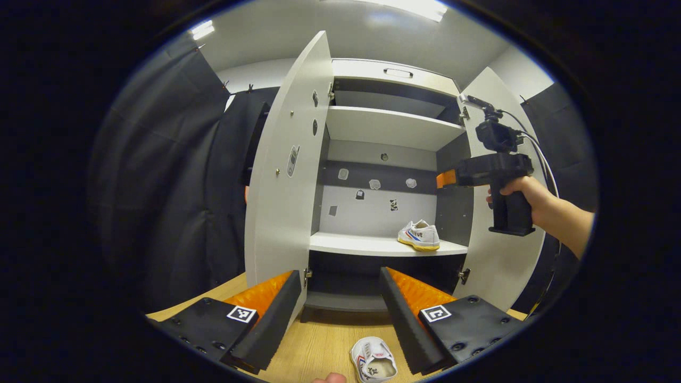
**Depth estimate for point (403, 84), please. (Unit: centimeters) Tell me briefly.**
Roughly 48.4 centimetres from the viewpoint.

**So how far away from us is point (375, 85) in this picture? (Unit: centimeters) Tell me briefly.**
52.4 centimetres or so.

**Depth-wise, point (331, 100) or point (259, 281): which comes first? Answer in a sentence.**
Point (259, 281) sits closer.

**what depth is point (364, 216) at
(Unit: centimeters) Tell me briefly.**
68.1 centimetres.

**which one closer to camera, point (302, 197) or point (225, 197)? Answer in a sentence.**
The nearer one is point (302, 197).

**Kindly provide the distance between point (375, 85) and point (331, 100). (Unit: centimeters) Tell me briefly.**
~19.3 centimetres

